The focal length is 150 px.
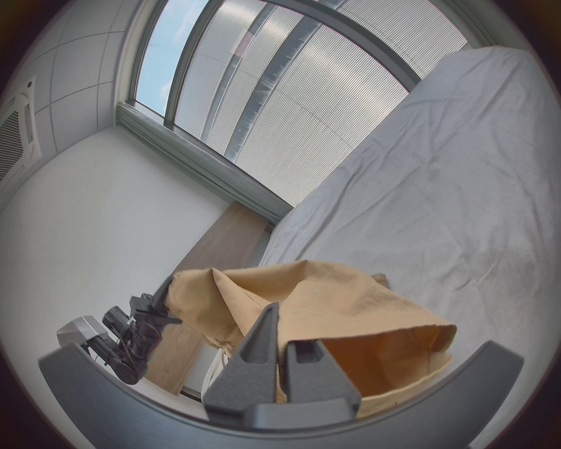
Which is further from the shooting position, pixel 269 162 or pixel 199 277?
pixel 269 162

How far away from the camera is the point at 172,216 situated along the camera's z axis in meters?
1.09

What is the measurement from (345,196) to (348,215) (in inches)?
5.12

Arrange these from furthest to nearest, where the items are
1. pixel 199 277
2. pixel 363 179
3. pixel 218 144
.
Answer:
pixel 218 144 → pixel 363 179 → pixel 199 277

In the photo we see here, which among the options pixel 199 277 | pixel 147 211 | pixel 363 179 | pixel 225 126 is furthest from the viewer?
pixel 225 126

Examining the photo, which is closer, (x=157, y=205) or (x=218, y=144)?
(x=157, y=205)

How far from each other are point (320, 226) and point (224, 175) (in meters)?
1.02

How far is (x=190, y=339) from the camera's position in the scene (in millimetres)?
645

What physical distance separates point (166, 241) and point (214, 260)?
39.6cm

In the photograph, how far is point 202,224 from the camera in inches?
47.46

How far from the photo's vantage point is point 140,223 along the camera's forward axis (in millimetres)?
896

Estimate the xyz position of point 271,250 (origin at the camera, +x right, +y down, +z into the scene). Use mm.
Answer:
(-62, 187, 1076)

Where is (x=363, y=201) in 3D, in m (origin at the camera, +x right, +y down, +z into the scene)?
(0.273, -0.077, 0.457)

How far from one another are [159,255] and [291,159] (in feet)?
4.06

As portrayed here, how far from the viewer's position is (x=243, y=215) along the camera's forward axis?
1389mm

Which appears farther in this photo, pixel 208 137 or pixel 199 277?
pixel 208 137

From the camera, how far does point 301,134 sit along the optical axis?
3.442 ft

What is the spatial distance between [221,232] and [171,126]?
1333mm

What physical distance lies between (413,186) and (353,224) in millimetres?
202

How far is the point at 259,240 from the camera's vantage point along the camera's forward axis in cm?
134.2

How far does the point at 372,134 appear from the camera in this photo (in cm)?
70.1

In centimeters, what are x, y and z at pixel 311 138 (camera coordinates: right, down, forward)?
(24.0, -65.4, 104.3)

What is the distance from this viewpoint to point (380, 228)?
1.073 ft
